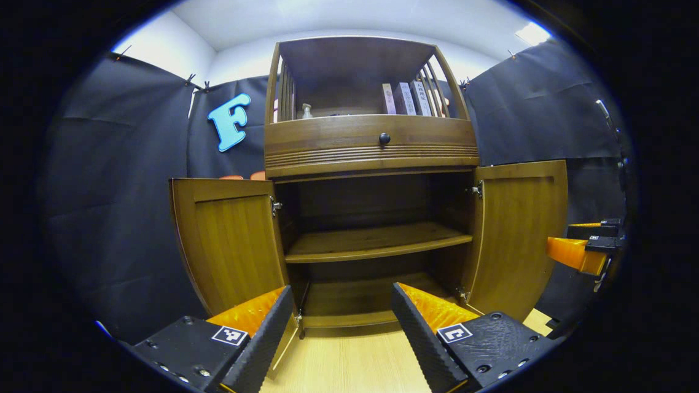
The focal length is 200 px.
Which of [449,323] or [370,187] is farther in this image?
[370,187]

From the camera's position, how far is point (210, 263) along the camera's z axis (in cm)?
19.2

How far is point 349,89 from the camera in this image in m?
0.76

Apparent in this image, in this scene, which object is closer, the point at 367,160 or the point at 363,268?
the point at 367,160

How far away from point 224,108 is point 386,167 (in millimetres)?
935

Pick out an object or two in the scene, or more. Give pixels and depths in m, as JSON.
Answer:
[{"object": "inner shelf", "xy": [378, 241], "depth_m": 0.537}, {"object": "small bottle", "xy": [306, 110], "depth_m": 0.697}, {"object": "wooden shoe cabinet", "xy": [371, 141], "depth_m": 0.414}]

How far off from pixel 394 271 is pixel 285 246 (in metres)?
0.55

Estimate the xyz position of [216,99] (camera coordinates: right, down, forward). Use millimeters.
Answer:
(-720, -617, 767)

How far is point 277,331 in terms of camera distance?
0.09 m

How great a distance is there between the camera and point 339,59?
21.69 inches

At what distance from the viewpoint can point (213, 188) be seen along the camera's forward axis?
22.0cm

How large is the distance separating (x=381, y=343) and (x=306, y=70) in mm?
1102

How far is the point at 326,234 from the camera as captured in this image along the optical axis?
66.6 cm

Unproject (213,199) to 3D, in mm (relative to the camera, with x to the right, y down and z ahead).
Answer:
(-183, 4, 219)

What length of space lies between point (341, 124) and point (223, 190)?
291 millimetres

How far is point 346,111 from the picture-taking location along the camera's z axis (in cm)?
75.7

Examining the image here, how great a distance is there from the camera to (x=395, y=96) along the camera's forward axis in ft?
2.20

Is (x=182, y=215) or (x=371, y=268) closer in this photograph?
(x=182, y=215)
